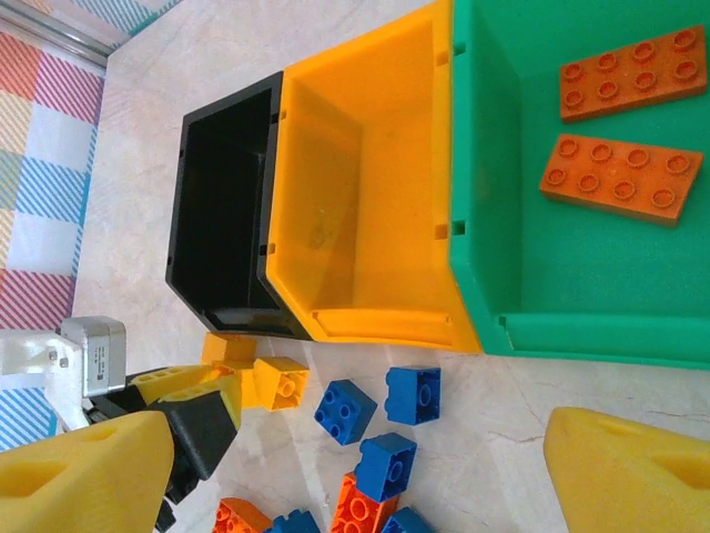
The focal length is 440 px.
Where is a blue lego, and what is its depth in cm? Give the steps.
Location: (346, 410)
Edge pixels: (324, 394), (365, 429)
Apparent size = √((365 - 324)² + (429 - 394)²) = 54 px
Real size ≈ 3.6 cm
Distance = focal length · real size / apparent size = 440 · 3.6 / 54 = 29.3 cm
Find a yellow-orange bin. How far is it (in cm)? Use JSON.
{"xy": [358, 258], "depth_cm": 32.3}
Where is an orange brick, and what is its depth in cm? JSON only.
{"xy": [661, 69], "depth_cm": 21.4}
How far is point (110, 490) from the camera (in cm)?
7.1
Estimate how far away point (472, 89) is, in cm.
20.2
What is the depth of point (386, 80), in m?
0.277
